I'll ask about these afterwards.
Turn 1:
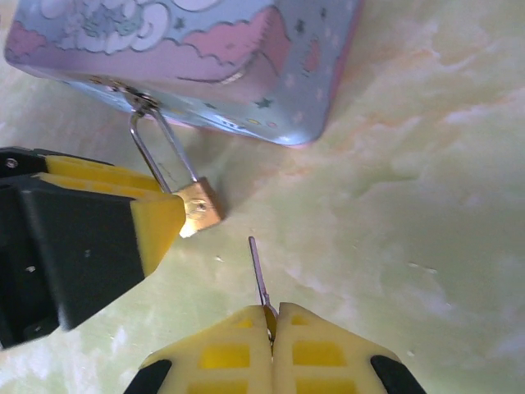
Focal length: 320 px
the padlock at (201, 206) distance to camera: 17 cm
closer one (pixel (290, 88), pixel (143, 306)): Pixel (290, 88)
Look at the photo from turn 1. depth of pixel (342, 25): 15 cm
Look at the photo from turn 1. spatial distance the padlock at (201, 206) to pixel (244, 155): 4 cm
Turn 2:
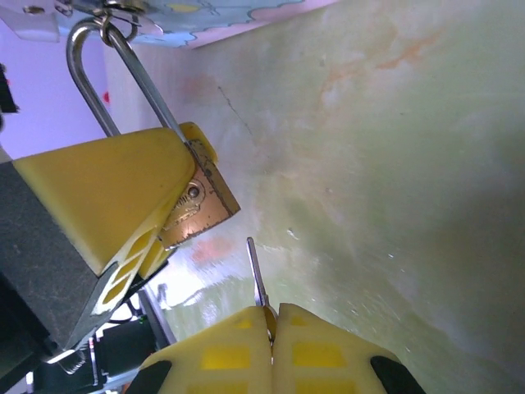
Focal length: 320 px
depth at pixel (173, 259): 29 cm
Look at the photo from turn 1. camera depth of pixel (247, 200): 18 cm
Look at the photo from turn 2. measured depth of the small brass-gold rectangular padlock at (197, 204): 10 cm
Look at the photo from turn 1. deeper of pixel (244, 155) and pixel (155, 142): Pixel (155, 142)
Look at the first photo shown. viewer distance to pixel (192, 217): 18 cm
